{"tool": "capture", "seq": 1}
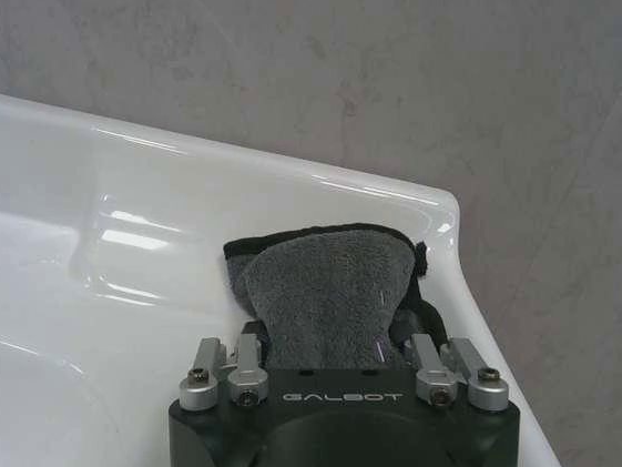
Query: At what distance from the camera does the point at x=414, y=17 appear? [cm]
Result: 23.3 cm
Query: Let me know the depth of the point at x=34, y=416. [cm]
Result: 16.7 cm
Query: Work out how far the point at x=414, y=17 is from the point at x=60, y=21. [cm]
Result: 19.5 cm
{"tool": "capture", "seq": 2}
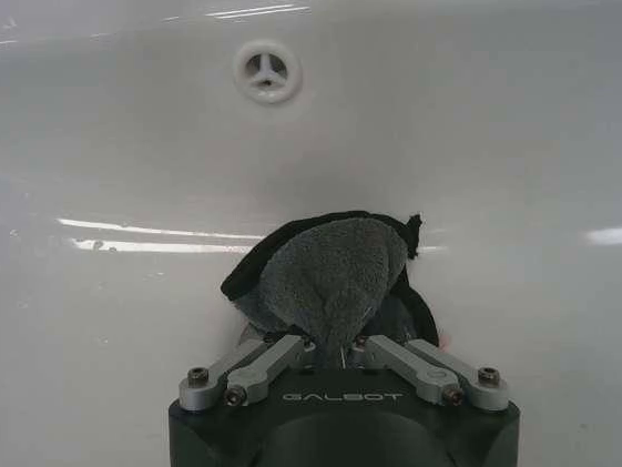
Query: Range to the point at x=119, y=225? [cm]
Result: 24.3 cm
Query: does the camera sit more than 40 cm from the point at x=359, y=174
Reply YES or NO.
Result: NO
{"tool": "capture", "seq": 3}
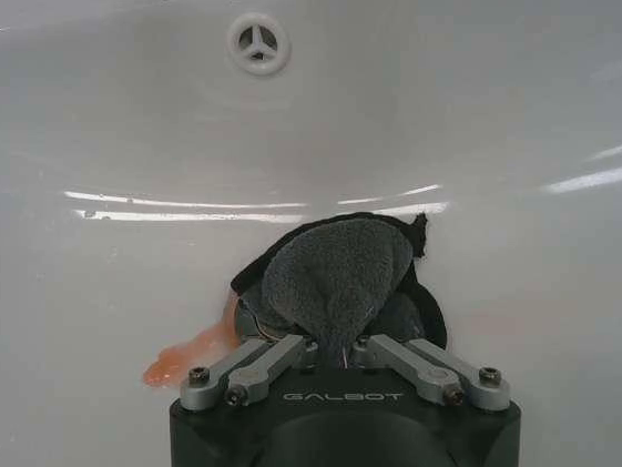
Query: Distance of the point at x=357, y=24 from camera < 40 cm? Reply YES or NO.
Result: YES
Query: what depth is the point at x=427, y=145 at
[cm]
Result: 22.2 cm
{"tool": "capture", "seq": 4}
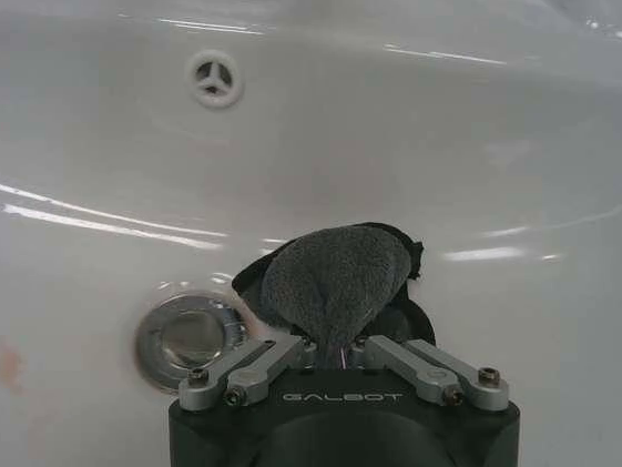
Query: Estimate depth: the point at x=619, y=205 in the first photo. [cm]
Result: 28.3 cm
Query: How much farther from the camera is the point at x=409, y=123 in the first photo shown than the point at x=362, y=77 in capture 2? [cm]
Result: 6.5 cm
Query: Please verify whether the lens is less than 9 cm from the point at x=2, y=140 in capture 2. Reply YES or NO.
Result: NO
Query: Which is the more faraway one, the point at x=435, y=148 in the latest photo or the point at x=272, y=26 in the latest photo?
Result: the point at x=435, y=148 in the latest photo
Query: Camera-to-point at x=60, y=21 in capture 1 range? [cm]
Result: 23.4 cm
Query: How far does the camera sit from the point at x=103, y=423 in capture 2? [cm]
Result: 22.8 cm
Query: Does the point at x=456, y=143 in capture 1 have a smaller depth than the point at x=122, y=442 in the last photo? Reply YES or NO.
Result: NO
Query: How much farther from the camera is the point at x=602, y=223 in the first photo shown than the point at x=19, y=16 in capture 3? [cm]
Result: 8.3 cm
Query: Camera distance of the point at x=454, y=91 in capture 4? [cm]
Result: 22.4 cm
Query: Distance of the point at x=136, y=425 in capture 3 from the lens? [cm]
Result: 22.7 cm
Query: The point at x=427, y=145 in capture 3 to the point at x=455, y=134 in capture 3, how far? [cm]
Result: 1.4 cm
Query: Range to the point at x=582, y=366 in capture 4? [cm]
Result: 24.0 cm
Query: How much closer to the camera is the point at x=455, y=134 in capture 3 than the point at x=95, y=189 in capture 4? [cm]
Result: 4.2 cm
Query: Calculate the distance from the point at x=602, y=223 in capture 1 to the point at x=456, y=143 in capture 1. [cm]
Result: 12.0 cm
